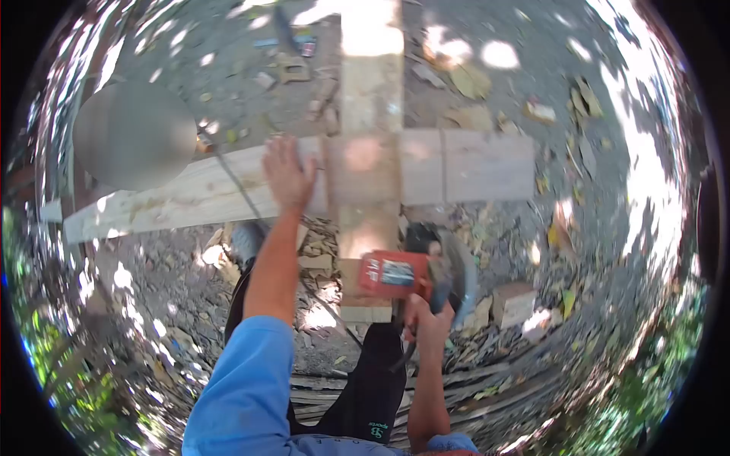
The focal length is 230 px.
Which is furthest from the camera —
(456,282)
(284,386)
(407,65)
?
(407,65)

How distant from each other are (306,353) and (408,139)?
115.0 cm

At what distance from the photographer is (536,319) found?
99.4 centimetres

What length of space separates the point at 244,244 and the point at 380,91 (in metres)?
0.77

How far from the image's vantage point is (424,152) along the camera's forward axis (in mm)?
487

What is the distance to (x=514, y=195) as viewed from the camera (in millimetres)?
499

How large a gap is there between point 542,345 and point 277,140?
1.78 metres

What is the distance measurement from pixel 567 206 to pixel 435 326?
1.12 m

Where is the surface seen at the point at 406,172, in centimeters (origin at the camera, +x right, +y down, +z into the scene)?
(10.2, -11.9, 50.5)

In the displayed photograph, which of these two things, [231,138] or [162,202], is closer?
[162,202]

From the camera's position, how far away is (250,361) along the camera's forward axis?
0.624 feet

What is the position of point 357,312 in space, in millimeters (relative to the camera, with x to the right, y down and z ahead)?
(-11, 288, 741)

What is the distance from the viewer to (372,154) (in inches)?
21.70

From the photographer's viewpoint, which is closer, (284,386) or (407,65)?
(284,386)

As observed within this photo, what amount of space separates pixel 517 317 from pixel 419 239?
79.1 centimetres

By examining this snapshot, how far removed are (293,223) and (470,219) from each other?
763 millimetres

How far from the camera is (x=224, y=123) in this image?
873 millimetres

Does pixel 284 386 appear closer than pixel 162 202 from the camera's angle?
Yes

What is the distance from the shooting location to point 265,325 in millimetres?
238

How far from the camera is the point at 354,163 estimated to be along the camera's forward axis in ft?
1.88

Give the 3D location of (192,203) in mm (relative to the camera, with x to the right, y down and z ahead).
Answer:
(-458, -60, 514)

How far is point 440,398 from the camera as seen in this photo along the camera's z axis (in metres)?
0.33

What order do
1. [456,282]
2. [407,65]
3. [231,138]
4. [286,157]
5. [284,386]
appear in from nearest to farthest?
[284,386] → [456,282] → [286,157] → [407,65] → [231,138]
